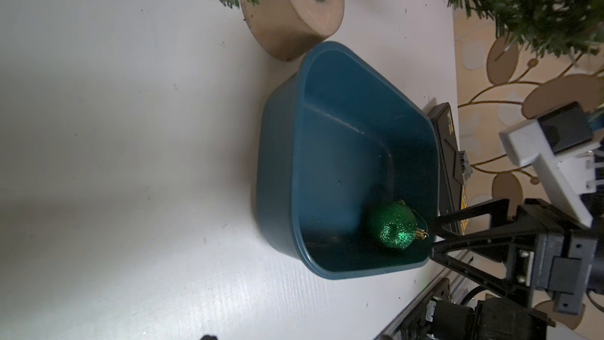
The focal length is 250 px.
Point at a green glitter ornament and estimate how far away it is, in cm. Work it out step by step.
Pixel: (393, 228)
Endpoints: (374, 238), (414, 213)
Size in the image = √((414 − 374)² + (238 − 213)²) = 47 px
Real size ≈ 5.4 cm
Distance from the camera = focal length × real size ÷ size in the image = 250 × 5.4 ÷ 47 = 28.7 cm
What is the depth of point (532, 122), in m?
0.210
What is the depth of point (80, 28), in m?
0.136
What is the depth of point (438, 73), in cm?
49.2
